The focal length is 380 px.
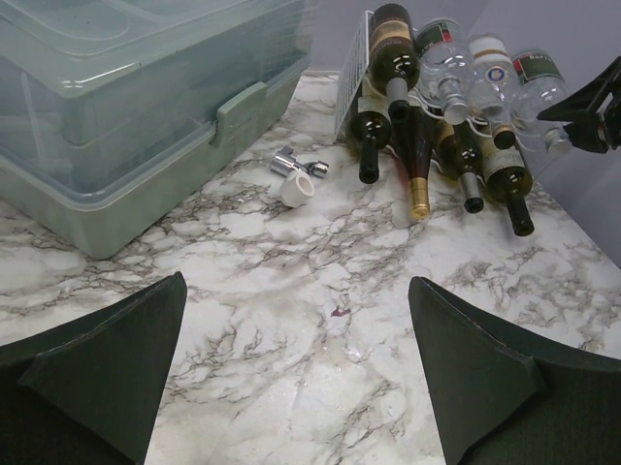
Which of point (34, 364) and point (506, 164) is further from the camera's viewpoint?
point (506, 164)

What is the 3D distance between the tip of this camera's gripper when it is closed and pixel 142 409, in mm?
66

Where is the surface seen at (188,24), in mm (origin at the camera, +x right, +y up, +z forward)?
(-114, 193, 342)

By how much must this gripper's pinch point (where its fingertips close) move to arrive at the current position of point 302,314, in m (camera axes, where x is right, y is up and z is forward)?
(-0.006, -0.070, 0.290)

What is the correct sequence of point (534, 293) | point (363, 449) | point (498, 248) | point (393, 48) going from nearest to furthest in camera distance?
point (363, 449), point (393, 48), point (534, 293), point (498, 248)

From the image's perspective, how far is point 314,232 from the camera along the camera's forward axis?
52.1 centimetres

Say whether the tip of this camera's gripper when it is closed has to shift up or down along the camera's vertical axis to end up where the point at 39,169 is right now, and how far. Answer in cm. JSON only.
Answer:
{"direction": "up", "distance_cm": 7.5}

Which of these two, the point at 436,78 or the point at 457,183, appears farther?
the point at 457,183

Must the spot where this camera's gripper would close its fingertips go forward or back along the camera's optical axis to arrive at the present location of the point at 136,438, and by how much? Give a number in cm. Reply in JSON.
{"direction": "back", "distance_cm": 4.1}

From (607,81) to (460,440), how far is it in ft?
2.041

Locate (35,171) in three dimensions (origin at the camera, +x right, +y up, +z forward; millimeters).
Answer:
(-230, 54, 311)

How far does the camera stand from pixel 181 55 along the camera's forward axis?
0.328 m

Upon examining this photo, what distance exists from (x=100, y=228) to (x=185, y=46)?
0.591 feet

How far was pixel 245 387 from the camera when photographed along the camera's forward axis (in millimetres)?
372

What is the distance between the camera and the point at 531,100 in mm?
618

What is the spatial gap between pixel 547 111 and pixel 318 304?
1.537ft

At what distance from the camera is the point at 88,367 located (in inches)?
3.38

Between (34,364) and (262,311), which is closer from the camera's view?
(34,364)

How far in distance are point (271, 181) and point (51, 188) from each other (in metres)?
0.292

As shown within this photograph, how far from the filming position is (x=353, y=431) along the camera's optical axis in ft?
1.242

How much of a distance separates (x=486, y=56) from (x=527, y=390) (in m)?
0.686

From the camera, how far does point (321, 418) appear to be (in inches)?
14.82

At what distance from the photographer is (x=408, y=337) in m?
0.465

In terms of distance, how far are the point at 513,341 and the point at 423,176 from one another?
541 millimetres

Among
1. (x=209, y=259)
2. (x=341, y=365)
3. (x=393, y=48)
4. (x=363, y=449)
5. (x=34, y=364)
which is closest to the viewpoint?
(x=34, y=364)

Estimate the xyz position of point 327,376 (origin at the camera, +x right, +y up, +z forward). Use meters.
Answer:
(0.015, -0.148, 0.404)

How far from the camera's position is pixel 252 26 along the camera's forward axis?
417mm
